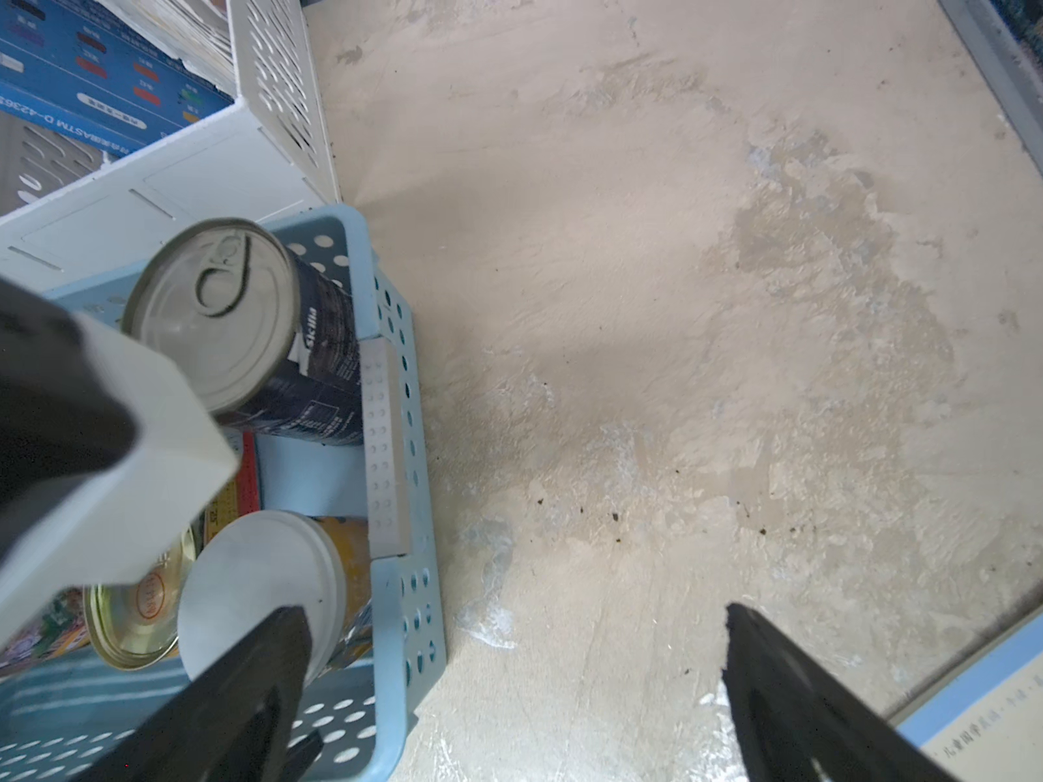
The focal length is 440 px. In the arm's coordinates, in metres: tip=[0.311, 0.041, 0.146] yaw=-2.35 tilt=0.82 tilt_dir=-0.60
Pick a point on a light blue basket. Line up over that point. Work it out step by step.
Light blue basket: at (49, 723)
Going straight down, the gripper lands at: (566, 590)
Gap right in the image ≈ -0.298 m
Gap up in the image ≈ -0.072 m
Image right, in the arm's axes = (cos(yaw), sin(yaw)) = (cos(-2.35), sin(-2.35)) = (-0.703, -0.711)
Image up, in the arm's axes = (-sin(yaw), cos(yaw)) = (0.711, -0.703)
Move = gap right × image right + gap up × image up = -0.298 × (-0.703, -0.711) + (-0.072) × (0.711, -0.703) = (0.158, 0.262) m
Target = tip + move = (0.311, 0.041) + (0.158, 0.262) = (0.469, 0.303) m
Distance to move = √(0.158² + 0.262²) = 0.306 m
Lined up before moving (within 0.02 m)? 0.306 ≥ 0.02, so no
